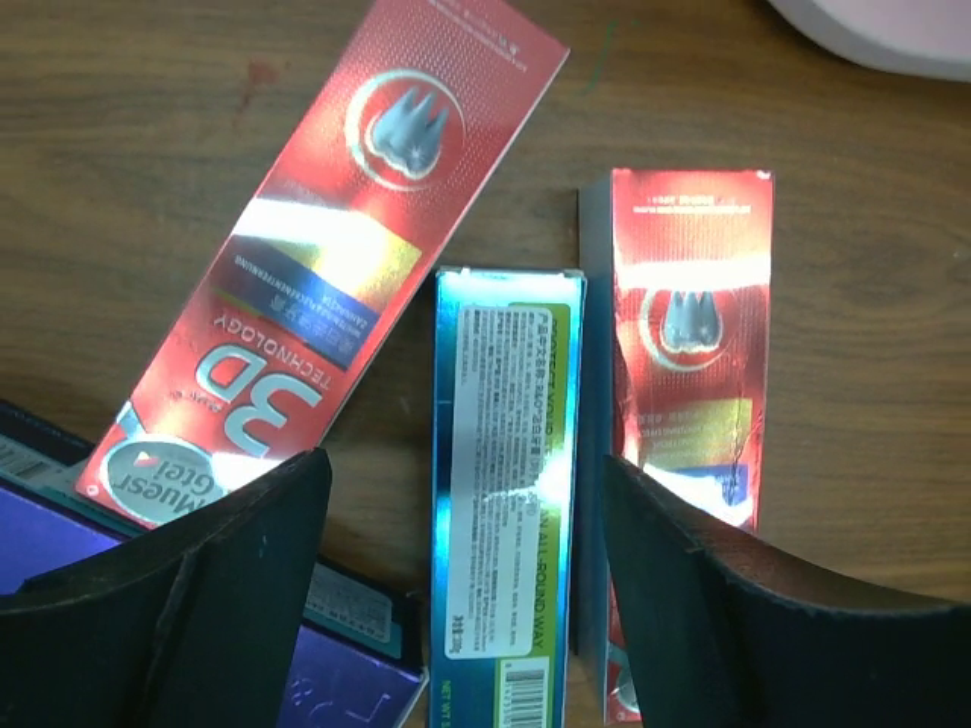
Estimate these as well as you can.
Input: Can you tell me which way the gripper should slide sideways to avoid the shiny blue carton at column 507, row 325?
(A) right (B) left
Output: B
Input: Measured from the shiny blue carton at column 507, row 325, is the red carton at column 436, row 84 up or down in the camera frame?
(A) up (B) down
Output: A
